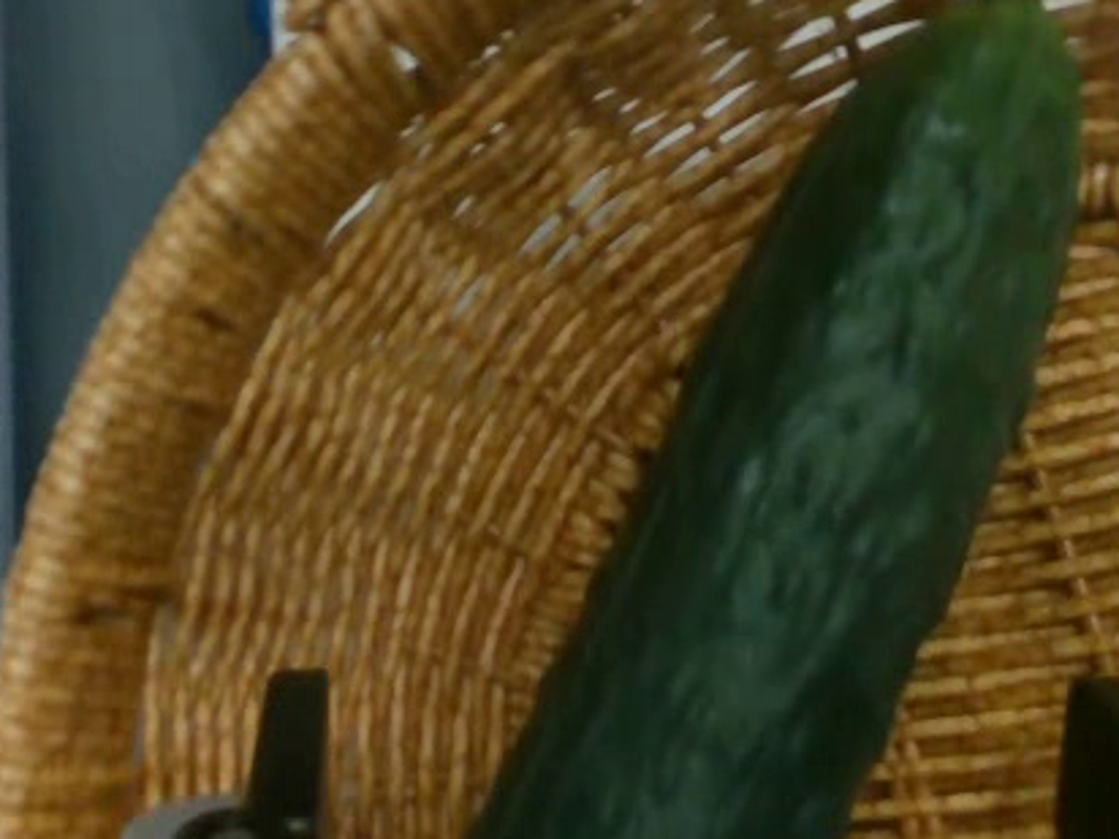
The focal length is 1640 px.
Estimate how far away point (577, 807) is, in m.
0.182
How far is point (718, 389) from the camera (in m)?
0.199
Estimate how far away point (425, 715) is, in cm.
23.8
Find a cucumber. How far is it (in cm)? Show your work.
Position in the image: (827, 479)
Edges: (674, 418), (967, 555)
Span in pixels = sqrt((967 - 674)^2 + (555 - 418)^2) = 323 px
True span ≈ 3.8 cm
Depth = focal length * true span / span in pixels = 1640 * 3.8 / 323 = 19.3 cm
